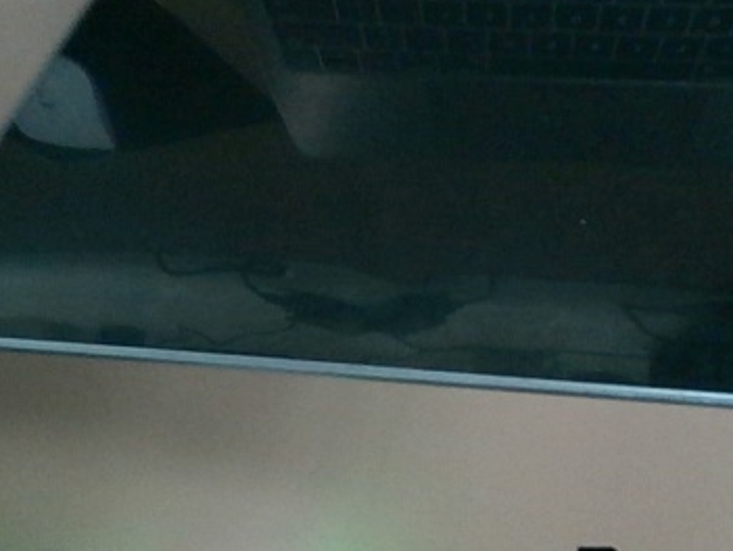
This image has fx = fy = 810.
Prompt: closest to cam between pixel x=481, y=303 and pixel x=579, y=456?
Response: pixel x=481, y=303

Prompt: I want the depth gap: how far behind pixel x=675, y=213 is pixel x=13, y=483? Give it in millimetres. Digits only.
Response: 323

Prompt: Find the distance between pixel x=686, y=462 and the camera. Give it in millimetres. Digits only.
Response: 391

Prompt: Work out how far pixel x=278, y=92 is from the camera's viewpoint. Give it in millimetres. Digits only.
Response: 205

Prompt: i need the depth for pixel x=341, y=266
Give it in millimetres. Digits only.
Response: 162

